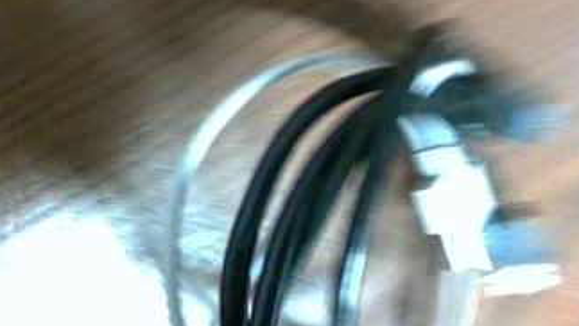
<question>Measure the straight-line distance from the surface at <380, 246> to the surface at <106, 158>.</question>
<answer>They're about 80 millimetres apart.</answer>
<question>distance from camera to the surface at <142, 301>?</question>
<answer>Roughly 139 millimetres from the viewpoint.</answer>
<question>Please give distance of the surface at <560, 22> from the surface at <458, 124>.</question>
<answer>It comes to 47 millimetres.</answer>
